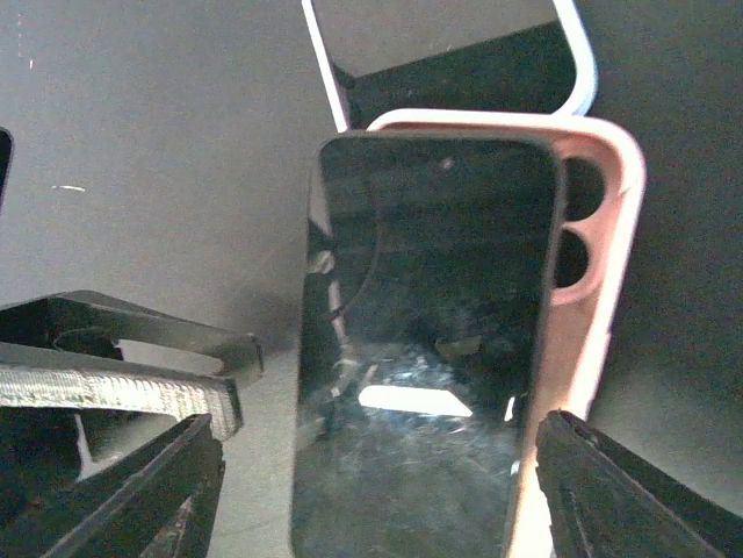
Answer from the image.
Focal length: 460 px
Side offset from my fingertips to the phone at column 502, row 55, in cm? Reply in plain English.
I need to move sideways to line up with the phone at column 502, row 55, and the move is 3.6 cm to the right.

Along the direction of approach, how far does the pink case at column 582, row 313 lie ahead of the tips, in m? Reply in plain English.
The approach-axis offset between the TCP and the pink case at column 582, row 313 is 0.032 m.

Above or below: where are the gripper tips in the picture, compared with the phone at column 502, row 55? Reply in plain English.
The gripper tips appear below the phone at column 502, row 55 in the picture.

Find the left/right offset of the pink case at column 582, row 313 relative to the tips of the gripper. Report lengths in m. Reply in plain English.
To line the gripper up with the pink case at column 582, row 313, it needs to move 0.053 m to the right.

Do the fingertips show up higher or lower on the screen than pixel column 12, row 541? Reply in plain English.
In the photo, the fingertips appear higher than pixel column 12, row 541.

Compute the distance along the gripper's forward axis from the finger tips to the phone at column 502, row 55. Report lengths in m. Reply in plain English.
Looking down the gripper's axis, the fingertips are behind the phone at column 502, row 55 by 0.080 m.

